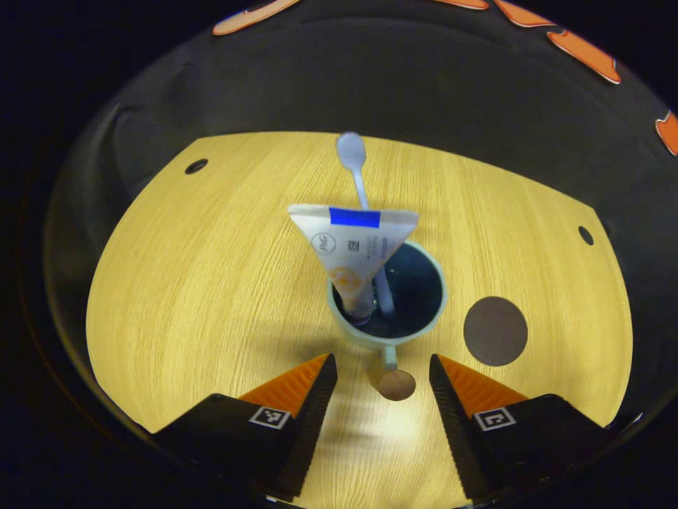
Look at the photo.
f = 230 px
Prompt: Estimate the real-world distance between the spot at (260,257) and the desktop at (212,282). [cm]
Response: 7.1 centimeters

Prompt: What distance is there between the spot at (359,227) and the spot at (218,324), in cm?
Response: 21.1 centimeters

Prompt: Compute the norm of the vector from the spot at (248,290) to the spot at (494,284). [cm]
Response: 29.2 centimeters

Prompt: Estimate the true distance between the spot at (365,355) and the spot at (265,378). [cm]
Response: 10.4 centimeters

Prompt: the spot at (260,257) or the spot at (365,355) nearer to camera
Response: the spot at (365,355)

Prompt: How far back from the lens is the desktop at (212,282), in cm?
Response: 24.0 centimeters

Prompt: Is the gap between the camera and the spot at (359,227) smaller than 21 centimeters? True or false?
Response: true

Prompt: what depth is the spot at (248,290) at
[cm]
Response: 23.0 centimeters

